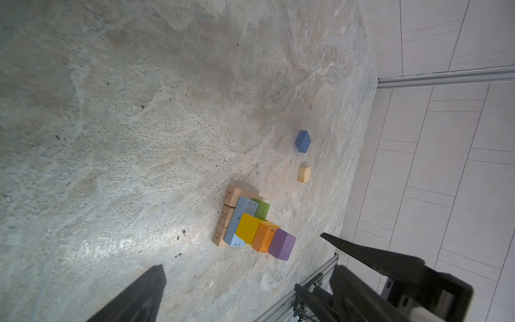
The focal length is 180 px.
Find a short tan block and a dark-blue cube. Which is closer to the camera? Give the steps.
Short tan block: at (228, 210), depth ~ 24.1 cm
Dark-blue cube: at (303, 141), depth ~ 34.7 cm
Depths: 24.1 < 34.7
Answer: short tan block
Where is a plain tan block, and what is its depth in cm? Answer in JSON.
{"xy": [220, 230], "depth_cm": 24.1}
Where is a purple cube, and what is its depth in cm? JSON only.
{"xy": [283, 242], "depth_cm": 20.9}
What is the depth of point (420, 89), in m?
0.70
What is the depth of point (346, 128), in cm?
56.3
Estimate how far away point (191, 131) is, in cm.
19.3
